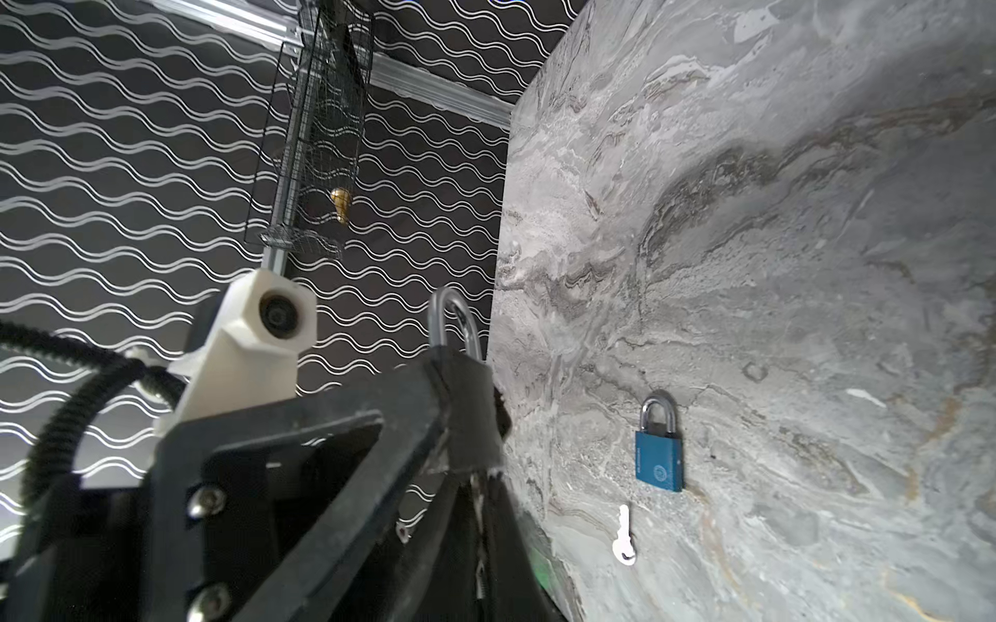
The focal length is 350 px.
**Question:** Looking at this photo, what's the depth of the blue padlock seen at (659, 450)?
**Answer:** 26.2 cm or so.

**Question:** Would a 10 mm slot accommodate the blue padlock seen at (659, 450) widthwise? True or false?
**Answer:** false

